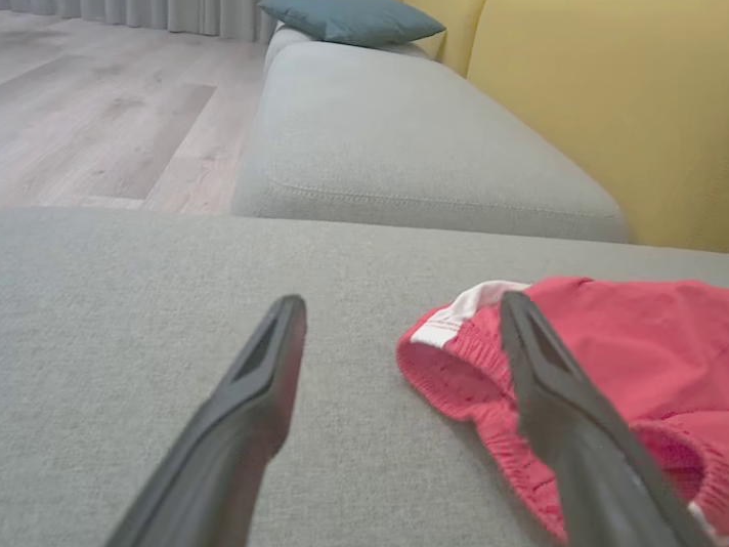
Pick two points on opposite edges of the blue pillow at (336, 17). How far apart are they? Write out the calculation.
Actual span ≈ 56.3 cm
Edge pixels: (271, 16), (436, 21)
Apparent span = sqrt((436 - 271)^2 + (21 - 16)^2) = 165 px
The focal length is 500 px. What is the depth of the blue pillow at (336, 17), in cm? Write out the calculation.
Depth = focal length * actual span / apparent span = 500 * 56.3 / 165 = 170.6 cm
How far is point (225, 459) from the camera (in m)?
0.07
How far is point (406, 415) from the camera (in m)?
0.26
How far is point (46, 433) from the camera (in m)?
0.22
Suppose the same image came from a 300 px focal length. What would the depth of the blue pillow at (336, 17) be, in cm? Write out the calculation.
Depth = focal length * actual span / apparent span = 300 * 56.3 / 165 = 102.4 cm
